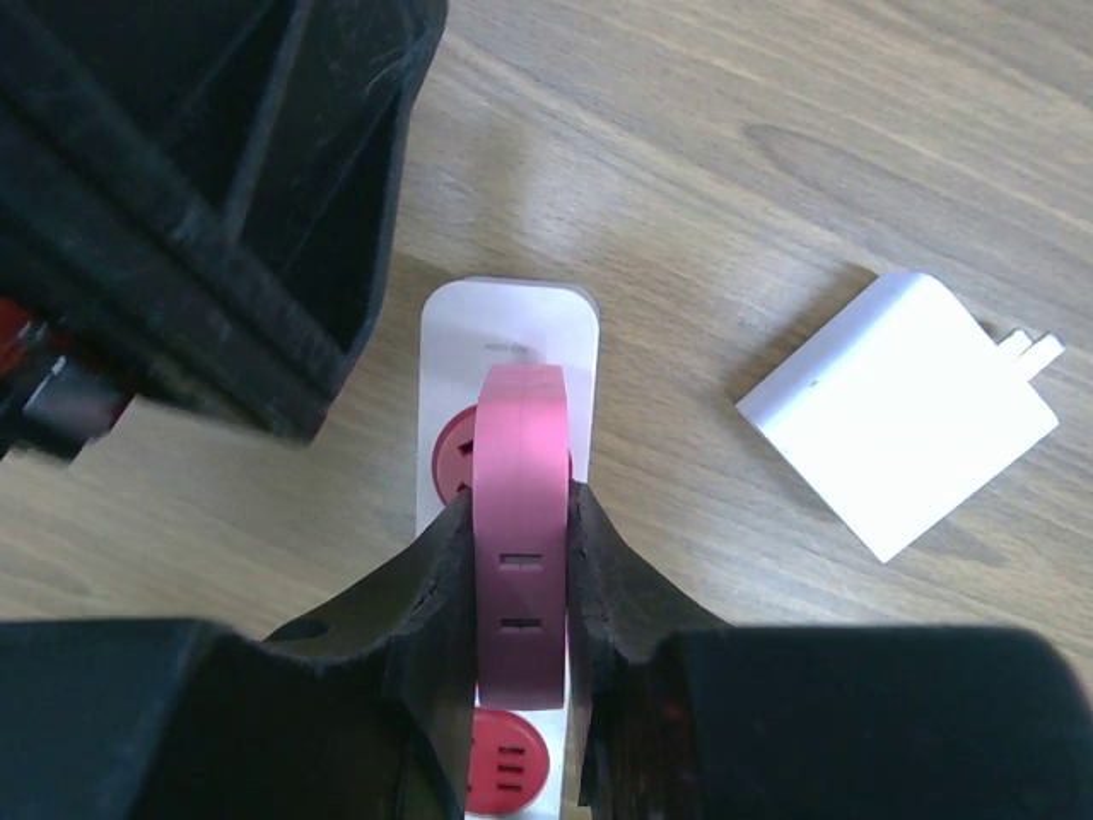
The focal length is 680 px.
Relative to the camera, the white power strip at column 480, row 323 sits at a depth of 16.9 cm.
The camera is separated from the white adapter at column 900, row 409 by 16.8 cm.
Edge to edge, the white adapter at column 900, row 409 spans 5.5 cm.
